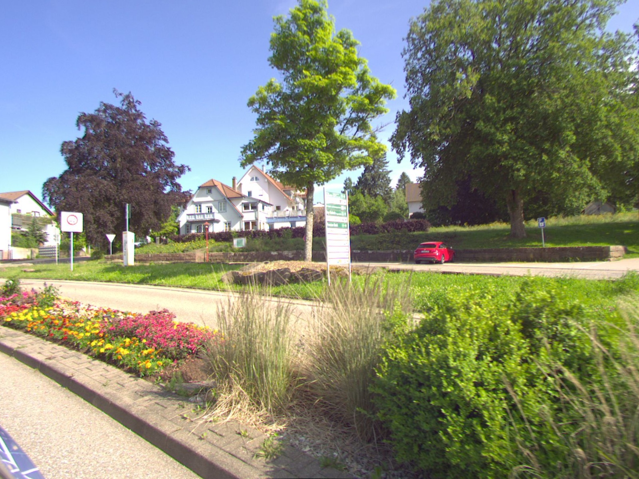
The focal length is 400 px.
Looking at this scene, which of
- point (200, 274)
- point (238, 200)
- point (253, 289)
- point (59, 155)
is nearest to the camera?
point (253, 289)

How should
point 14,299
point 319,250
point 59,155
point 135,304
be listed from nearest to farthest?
1. point 14,299
2. point 135,304
3. point 319,250
4. point 59,155

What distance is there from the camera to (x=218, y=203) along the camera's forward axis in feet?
184

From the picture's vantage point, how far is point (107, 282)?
1704 centimetres

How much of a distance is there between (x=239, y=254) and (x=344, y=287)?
2670cm

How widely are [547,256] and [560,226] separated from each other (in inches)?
403

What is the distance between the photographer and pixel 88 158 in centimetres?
3940

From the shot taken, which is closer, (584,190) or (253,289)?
(253,289)

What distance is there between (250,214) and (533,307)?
4996 centimetres

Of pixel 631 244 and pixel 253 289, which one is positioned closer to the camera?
pixel 253 289

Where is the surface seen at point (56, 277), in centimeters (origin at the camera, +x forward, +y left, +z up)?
(2000, 1336, -185)

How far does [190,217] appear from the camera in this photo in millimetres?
54756

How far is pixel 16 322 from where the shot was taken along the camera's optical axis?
6.70 meters

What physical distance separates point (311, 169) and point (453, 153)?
68.1 ft

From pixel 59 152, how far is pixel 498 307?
145 feet

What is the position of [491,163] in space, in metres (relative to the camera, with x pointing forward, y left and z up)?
(27.45, -11.76, 5.10)

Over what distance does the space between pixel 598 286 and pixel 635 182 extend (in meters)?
24.3

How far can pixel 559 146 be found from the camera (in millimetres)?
24516

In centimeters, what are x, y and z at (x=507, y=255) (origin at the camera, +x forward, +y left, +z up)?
(2718, -1269, -106)

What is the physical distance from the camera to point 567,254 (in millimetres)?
24857

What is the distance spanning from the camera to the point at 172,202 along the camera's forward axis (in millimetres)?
43074

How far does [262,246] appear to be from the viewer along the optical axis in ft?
120
